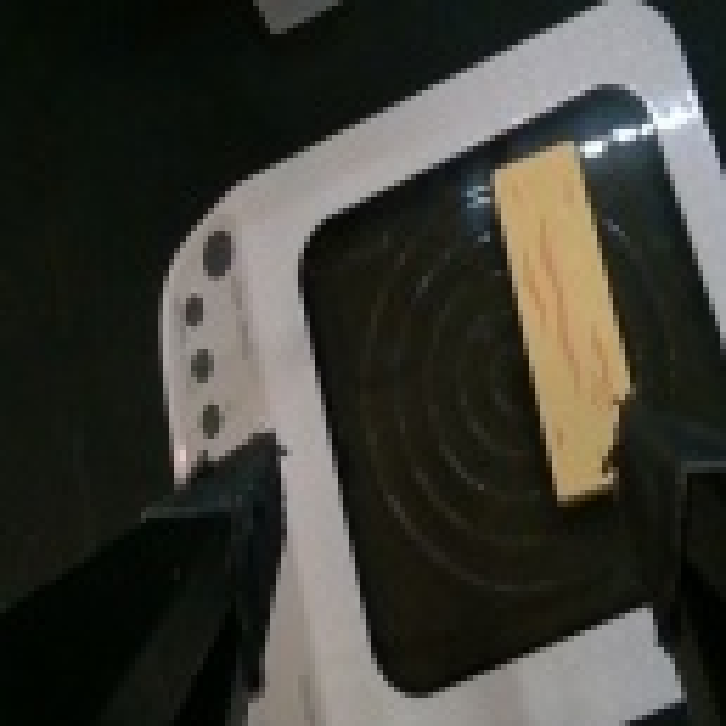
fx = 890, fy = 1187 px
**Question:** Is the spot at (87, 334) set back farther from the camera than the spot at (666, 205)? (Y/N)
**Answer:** Y

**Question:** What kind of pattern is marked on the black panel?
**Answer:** Concentric circles

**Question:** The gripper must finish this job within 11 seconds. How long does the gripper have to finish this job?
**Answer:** It has 11 seconds to finish.

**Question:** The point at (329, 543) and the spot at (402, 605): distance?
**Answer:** about 2.5 cm

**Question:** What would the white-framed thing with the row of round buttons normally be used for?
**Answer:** Cooking or heating food

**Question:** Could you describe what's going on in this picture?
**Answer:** A white-framed appliance that looks like a toy or small cooktop sits on a dark surface, with a flat yellow rectangular piece lying on its black panel. Two black gripper fingers reach in from the bottom of the view, and the right one is by the lower end of the yellow piece.

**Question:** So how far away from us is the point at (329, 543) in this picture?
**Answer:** about 25.3 cm

